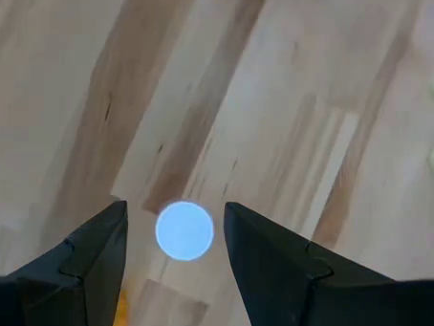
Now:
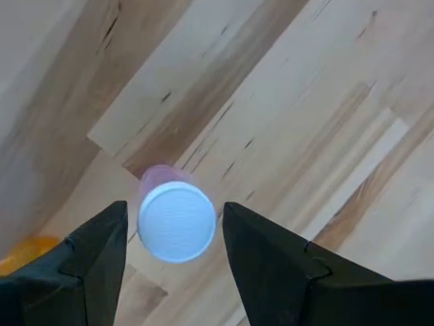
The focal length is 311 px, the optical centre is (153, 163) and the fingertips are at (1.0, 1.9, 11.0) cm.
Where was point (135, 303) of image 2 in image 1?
[183, 322]
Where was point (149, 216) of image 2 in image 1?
[164, 229]
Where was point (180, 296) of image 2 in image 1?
[219, 305]
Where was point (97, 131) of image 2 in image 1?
[117, 188]
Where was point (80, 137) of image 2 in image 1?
[105, 195]
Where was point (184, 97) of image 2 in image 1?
[174, 144]
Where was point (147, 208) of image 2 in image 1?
[161, 224]
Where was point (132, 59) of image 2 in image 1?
[128, 129]
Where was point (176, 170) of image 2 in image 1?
[183, 200]
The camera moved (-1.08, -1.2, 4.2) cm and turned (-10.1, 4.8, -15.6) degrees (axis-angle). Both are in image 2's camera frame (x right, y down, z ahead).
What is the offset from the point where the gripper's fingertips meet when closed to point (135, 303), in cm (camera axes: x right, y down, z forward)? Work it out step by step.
Same point in image 1: (183, 322)
Lens distortion: small
Corrected for the turn = (183, 322) rotated by (10.1, -4.8, 15.6) degrees = (122, 257)
Shift in y = 257 - 303 = -46 px
Pixels from centre = 257 - 163 = 94 px
Depth = (focal length * move down - pixels from centre * move ahead) / shift = (311 * (-1.2) - 94 * 4.2) / (-46) = (-373.2 - 394.8) / (-46) = -768 / (-46) = 16.7 cm
Right of the camera = (x - centre x) * depth / focal length = (135 - 153) * 16.7 / 311 = -1.0 cm
Down from the camera = (y - centre y) * depth / focal length = (303 - 163) * 16.7 / 311 = 7.5 cm
From the fingertips = (right, down, depth) - fingertips = (-1.0, 7.5, 16.7) - (1.0, 1.9, 11.0) = (-2.0, 5.6, 5.7) cm
Between the fingers? no
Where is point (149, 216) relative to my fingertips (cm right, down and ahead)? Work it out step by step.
Same point in image 1: (164, 229)
Lens distortion: small
Corrected for the turn = (164, 229) rotated by (10.1, -4.8, 15.6) degrees = (128, 171)
Shift in y = 171 - 216 = -45 px
Pixels from centre = 171 - 163 = 8 px
Depth = (focal length * move down - pixels from centre * move ahead) / shift = (311 * (-1.2) - 8 * 4.2) / (-45) = (-373.2 - 33.6) / (-45) = -406.8 / (-45) = 9.0 cm
Right of the camera = (x - centre x) * depth / focal length = (149 - 153) * 9.0 / 311 = -0.1 cm
Down from the camera = (y - centre y) * depth / focal length = (216 - 163) * 9.0 / 311 = 1.5 cm
From the fingertips = (right, down, depth) - fingertips = (-0.1, 1.5, 9.0) - (1.0, 1.9, 11.0) = (-1.1, -0.4, -2.0) cm
Between the fingers? yes
